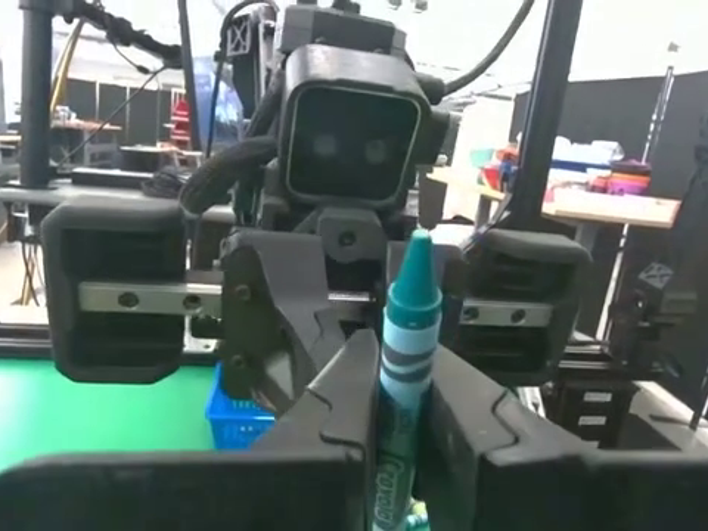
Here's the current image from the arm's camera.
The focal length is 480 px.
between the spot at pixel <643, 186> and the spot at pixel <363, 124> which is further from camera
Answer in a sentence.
The farther one is the spot at pixel <643, 186>.
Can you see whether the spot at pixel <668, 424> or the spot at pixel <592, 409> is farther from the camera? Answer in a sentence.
The spot at pixel <668, 424> is the more distant one.
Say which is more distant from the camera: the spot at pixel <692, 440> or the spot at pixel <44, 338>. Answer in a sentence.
The more distant is the spot at pixel <692, 440>.
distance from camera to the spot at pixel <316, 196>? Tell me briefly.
Roughly 0.18 metres from the viewpoint.
